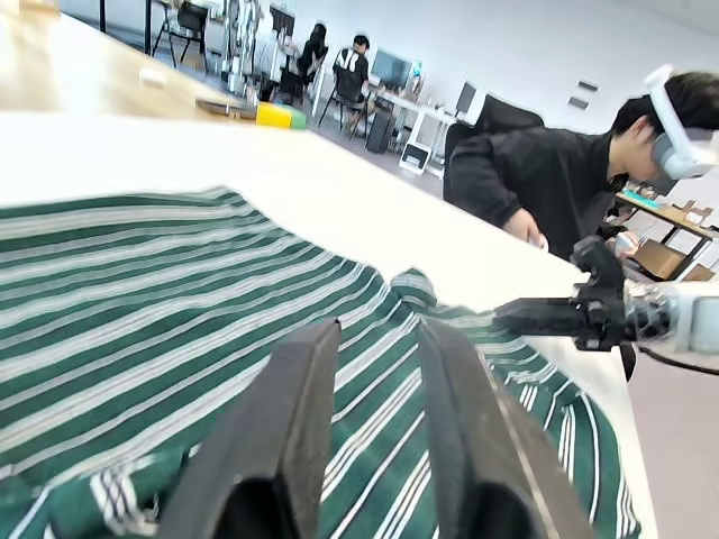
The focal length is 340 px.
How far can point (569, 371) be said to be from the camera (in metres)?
0.326

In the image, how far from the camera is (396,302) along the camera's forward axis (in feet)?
1.018

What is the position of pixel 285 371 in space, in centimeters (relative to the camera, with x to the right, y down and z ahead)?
(-1.6, 1.6, 6.8)

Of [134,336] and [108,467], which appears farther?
[134,336]

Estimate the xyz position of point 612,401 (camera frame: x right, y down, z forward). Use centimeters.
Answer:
(22.7, 10.0, 31.6)

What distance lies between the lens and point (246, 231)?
1.079 feet

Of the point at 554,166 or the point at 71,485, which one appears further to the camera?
the point at 554,166

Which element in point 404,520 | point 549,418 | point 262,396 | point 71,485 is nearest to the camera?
point 262,396

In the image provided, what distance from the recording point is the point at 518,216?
31.92 inches

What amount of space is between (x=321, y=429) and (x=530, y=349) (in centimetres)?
31.0

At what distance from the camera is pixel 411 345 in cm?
27.5

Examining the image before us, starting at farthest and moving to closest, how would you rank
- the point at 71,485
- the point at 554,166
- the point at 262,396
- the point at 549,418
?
the point at 554,166, the point at 549,418, the point at 71,485, the point at 262,396

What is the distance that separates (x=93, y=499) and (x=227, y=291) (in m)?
0.153

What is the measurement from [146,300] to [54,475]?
0.358 feet

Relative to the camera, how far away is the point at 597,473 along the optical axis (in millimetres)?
227

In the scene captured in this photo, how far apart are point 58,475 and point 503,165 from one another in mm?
972

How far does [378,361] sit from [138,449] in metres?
0.146

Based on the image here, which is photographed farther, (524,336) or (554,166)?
(554,166)

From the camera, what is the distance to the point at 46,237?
227 millimetres

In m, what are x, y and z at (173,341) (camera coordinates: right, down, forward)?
(-0.112, 0.028, 0.196)

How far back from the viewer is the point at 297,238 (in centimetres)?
35.1

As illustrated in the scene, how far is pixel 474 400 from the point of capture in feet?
0.201

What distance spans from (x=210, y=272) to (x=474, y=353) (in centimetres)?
23.9
